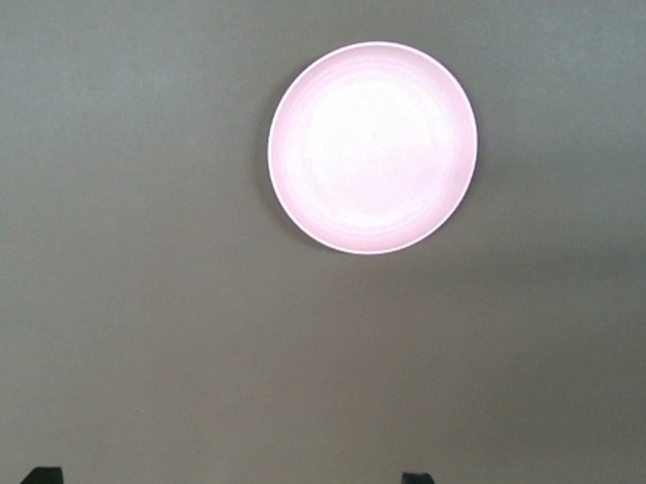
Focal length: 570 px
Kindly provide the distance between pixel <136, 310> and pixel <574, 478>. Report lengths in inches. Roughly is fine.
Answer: Just about 21 inches.
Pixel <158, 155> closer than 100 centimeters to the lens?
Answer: Yes
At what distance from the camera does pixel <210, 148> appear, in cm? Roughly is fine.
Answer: About 58 centimeters.
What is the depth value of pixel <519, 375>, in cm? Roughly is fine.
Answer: 65 centimeters from the camera.
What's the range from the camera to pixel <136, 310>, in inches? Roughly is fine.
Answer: I'd say 24 inches.
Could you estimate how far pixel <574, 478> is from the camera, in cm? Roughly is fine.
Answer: It's 68 centimeters away.
